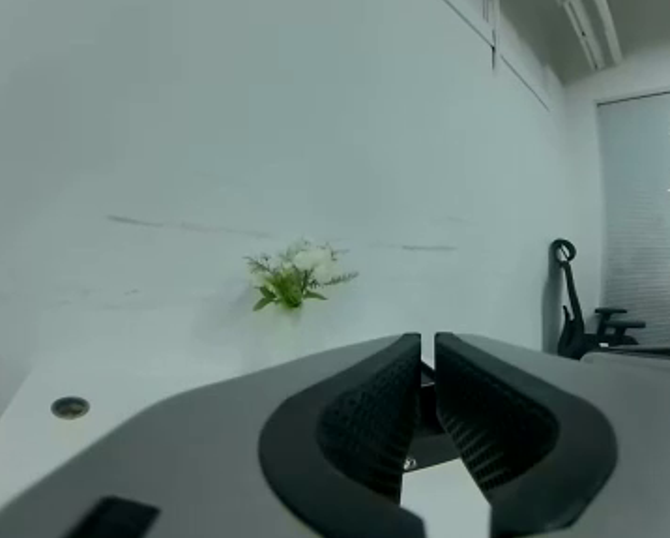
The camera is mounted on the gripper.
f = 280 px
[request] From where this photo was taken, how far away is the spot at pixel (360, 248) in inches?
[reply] 29.5in, roughly.
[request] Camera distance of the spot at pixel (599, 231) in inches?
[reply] 59.8in, roughly.
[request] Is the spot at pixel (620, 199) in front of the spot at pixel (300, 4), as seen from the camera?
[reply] no
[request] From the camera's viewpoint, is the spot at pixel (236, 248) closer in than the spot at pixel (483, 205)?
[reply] yes
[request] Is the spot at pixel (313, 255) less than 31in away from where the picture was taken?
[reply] yes
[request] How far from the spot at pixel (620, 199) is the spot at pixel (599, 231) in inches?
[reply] 12.0in
